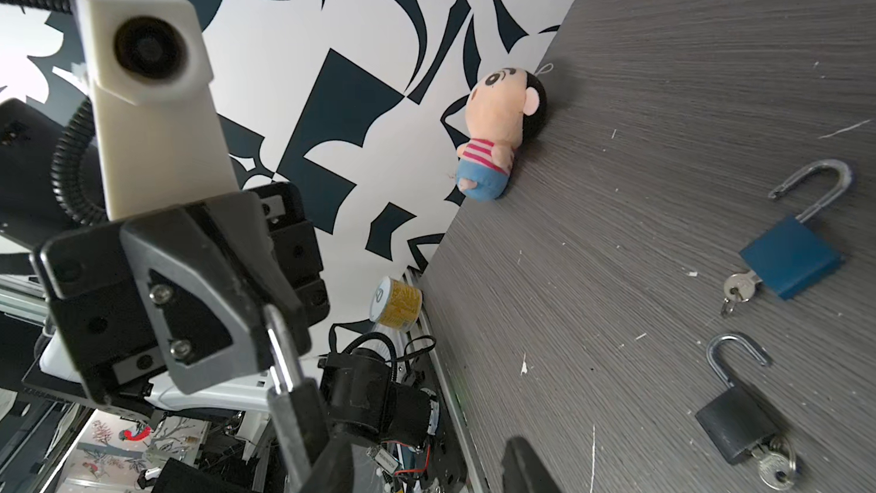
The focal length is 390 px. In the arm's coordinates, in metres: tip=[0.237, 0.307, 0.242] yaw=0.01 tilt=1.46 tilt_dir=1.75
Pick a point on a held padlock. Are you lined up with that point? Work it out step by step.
Held padlock: at (285, 361)
Where the gripper would land if it went straight down: (424, 456)
Gap right in the image ~ -0.014 m
Gap up in the image ~ 0.019 m
Image right, in the arm's axes = (cos(yaw), sin(yaw)) = (cos(0.01), sin(0.01)) = (1.000, 0.010)
Image up, in the arm's axes = (-sin(yaw), cos(yaw)) = (-0.010, 1.000)
Move = gap right * image right + gap up * image up = -0.014 * (1.000, 0.010) + 0.019 * (-0.010, 1.000) = (-0.014, 0.019) m
New position = tip + move = (0.237, 0.307) + (-0.014, 0.019) = (0.223, 0.326) m
Length of the move = sqrt((-0.014)**2 + 0.019**2) = 0.024 m
Lined up (within 0.02 m)? 0.024 >= 0.02, so no
